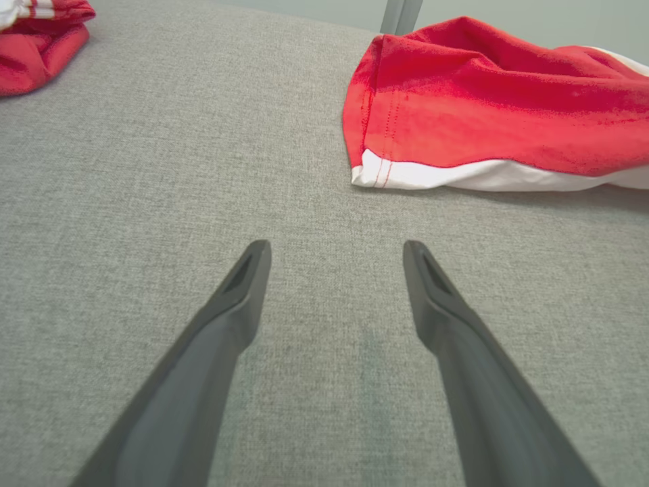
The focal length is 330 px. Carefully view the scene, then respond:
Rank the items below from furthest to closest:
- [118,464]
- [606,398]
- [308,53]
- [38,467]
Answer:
[308,53]
[606,398]
[38,467]
[118,464]

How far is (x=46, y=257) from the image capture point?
0.427 ft

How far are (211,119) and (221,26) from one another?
152mm

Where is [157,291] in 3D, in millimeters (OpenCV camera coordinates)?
(-66, 19, 131)

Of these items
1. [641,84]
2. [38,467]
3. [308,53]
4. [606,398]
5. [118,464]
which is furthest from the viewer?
[308,53]

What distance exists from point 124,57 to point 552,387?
0.316 meters

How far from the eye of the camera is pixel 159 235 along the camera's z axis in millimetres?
144

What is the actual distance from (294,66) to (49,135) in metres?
0.169

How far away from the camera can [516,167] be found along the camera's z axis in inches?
7.29

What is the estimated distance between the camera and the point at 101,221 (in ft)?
0.469

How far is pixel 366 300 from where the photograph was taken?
5.67 inches

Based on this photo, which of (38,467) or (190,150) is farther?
(190,150)

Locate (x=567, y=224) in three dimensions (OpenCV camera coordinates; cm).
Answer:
(14.4, -1.1, 19.0)

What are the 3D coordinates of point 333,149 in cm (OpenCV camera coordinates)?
(0.6, -5.6, 19.4)

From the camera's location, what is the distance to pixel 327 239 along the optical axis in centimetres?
15.7

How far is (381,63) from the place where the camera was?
21.5 centimetres

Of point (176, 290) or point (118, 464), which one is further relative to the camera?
point (176, 290)

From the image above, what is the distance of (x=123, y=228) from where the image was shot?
5.63 inches

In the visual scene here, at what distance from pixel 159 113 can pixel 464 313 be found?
0.639 feet

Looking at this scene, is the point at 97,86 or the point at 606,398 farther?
the point at 97,86

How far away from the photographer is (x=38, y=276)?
12.6 centimetres

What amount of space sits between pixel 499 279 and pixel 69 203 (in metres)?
0.205

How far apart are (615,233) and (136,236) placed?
26.5cm
